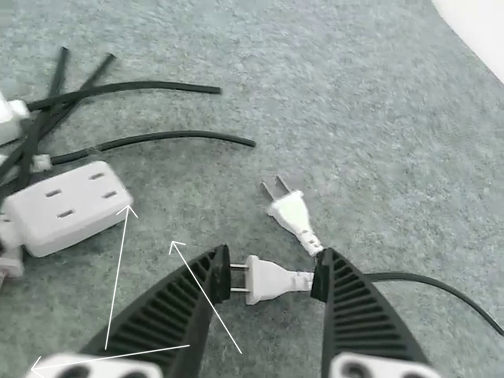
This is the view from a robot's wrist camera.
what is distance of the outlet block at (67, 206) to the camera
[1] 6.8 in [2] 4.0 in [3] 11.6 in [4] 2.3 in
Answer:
1
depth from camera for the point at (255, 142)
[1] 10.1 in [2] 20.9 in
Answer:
1
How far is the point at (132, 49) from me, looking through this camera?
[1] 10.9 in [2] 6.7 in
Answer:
1
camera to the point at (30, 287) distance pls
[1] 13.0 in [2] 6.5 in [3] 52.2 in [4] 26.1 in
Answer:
2
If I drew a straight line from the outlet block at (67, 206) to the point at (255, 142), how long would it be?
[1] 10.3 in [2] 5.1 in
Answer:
2
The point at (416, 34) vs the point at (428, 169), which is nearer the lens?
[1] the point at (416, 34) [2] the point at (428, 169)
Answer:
2
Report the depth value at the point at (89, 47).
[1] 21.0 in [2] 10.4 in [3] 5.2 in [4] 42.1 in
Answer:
2
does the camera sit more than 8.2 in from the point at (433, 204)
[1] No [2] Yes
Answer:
2
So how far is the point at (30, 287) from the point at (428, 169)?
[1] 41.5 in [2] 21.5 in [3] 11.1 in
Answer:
3
